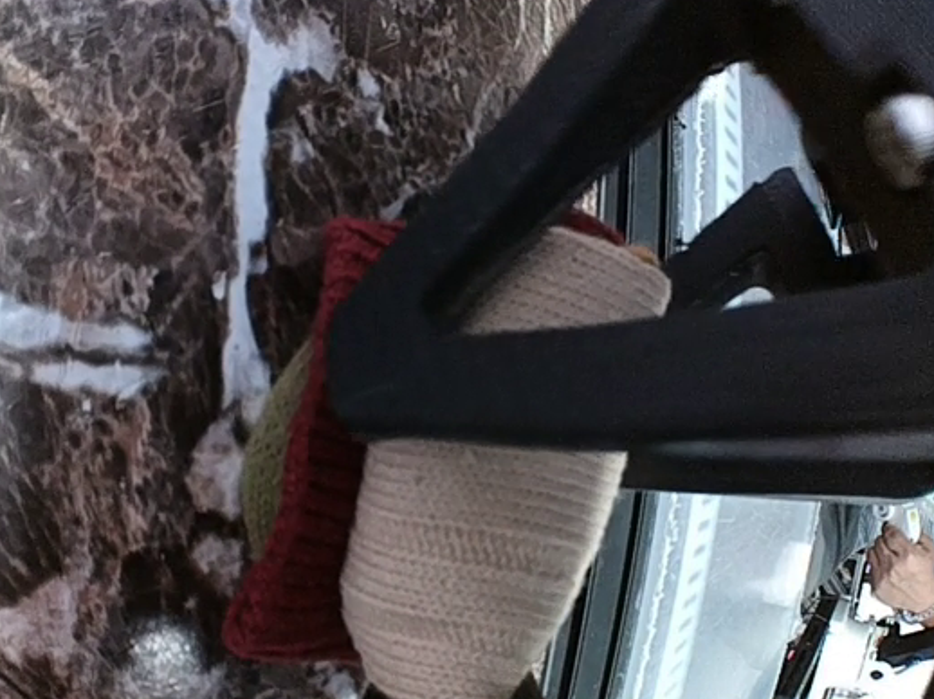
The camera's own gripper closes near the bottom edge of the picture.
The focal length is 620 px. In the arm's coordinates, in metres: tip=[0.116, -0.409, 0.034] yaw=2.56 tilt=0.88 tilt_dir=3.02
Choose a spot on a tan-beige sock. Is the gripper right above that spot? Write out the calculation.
Tan-beige sock: at (475, 541)
Where the gripper would land: (366, 631)
Offset right in the picture ≈ -0.010 m (measured parallel to the ground, though from here the point appears right of the landing spot)
Offset up in the picture ≈ 0.029 m
Picture right, in the arm's axes = (cos(yaw), sin(yaw)) = (cos(2.56), sin(2.56)) = (-0.836, 0.549)
Picture up, in the arm's axes = (-sin(yaw), cos(yaw)) = (-0.549, -0.836)
Move = offset right * picture right + offset up * picture up = -0.010 * (-0.836, 0.549) + 0.029 * (-0.549, -0.836) = (-0.008, -0.030) m
Target = tip + move = (0.116, -0.409) + (-0.008, -0.030) = (0.108, -0.439) m
Length of the move = sqrt((-0.008)^2 + (-0.030)^2) = 0.031 m
Lined up (within 0.02 m)? 0.031 >= 0.02, so no
